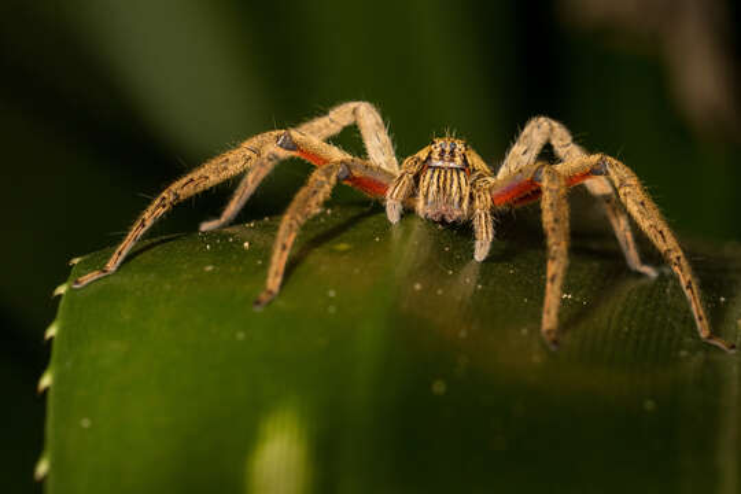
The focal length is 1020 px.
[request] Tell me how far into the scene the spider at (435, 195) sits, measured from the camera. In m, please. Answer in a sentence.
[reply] The spider at (435, 195) has a depth from the camera of 0.124m.
